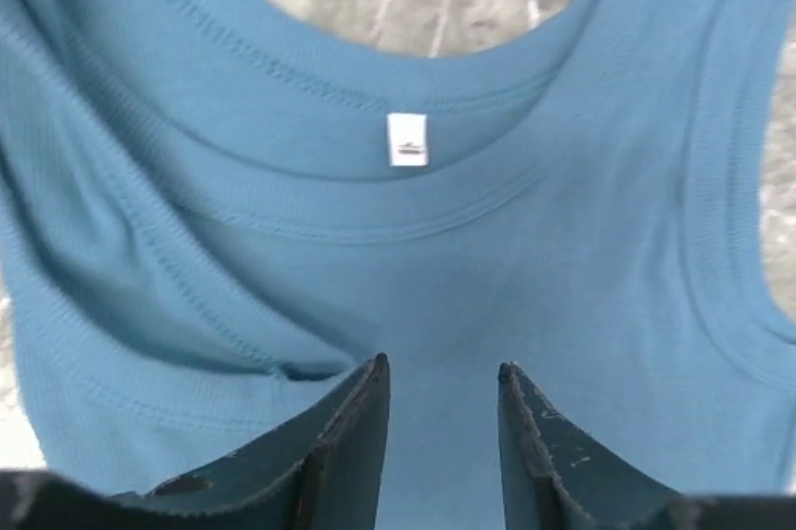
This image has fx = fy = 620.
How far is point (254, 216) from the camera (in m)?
0.187
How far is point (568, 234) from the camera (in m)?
0.220
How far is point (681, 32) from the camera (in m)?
0.221
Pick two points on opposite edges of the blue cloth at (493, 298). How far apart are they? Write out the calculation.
Actual size ≈ 26.6 cm
Endpoints: (13, 298), (771, 298)
Apparent size = 771 - 13 = 758 px
